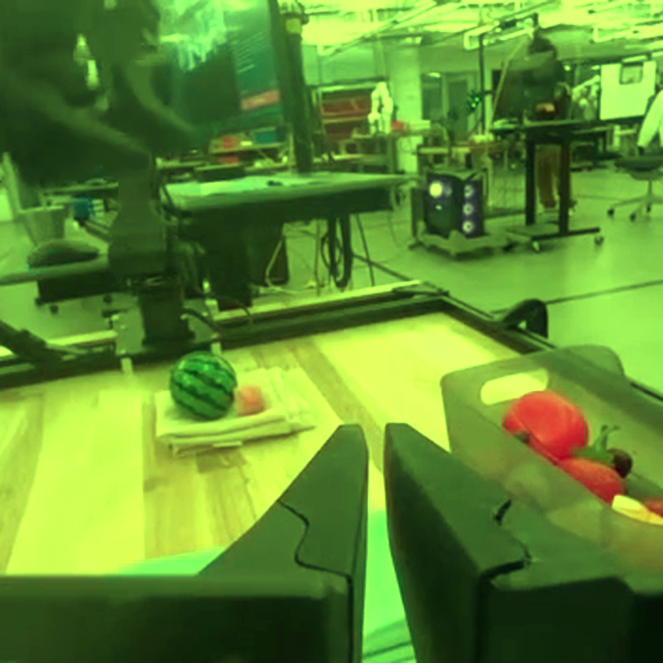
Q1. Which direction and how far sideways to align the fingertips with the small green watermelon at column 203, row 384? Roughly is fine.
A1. Taken left-right from the claw, the small green watermelon at column 203, row 384 is located 108mm to the left.

